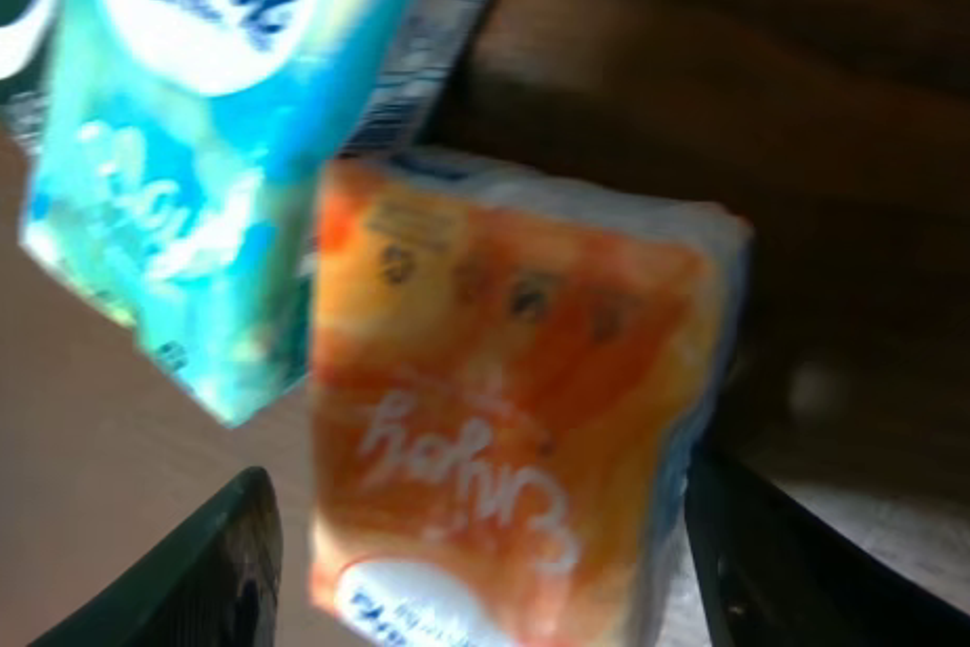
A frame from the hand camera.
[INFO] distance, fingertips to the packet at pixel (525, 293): 3.9cm
